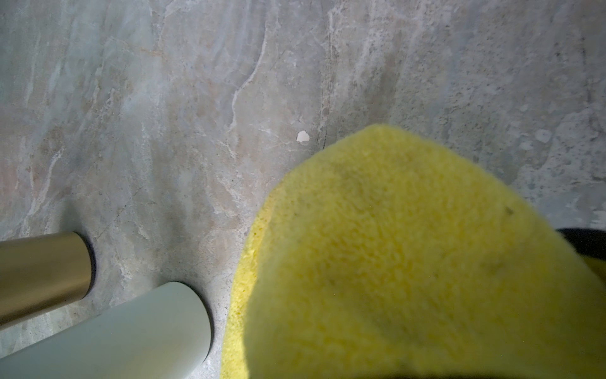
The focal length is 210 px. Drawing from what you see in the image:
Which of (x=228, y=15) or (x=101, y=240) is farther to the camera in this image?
(x=101, y=240)

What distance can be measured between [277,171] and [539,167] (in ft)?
0.45

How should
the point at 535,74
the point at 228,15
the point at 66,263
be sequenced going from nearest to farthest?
the point at 535,74 → the point at 228,15 → the point at 66,263

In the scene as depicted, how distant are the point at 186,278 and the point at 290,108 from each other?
5.75 inches

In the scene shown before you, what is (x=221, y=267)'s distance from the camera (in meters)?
0.16

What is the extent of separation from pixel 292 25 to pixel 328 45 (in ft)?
0.10

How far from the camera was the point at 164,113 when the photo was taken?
0.570ft

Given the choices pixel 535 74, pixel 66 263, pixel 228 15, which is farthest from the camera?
pixel 66 263

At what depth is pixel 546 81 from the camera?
0.10 meters

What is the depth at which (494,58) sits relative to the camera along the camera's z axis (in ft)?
0.35

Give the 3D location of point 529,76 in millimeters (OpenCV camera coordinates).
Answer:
(107, -50, 103)

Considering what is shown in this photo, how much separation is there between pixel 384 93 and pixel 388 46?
25 millimetres

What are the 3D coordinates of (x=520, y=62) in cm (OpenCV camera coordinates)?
(10.4, -5.7, 10.4)

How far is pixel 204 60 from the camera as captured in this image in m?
0.16

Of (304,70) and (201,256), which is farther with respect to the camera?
(201,256)

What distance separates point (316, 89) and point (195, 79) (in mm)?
99

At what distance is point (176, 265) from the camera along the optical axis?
0.17 metres

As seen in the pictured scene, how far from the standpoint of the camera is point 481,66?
109mm

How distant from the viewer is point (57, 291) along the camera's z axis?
0.591 ft

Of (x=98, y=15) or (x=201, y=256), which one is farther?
(x=98, y=15)

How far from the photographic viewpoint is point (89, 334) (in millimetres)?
111

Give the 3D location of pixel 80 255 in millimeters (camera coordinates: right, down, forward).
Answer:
(-208, 57, 193)

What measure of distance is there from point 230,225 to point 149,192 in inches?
3.31
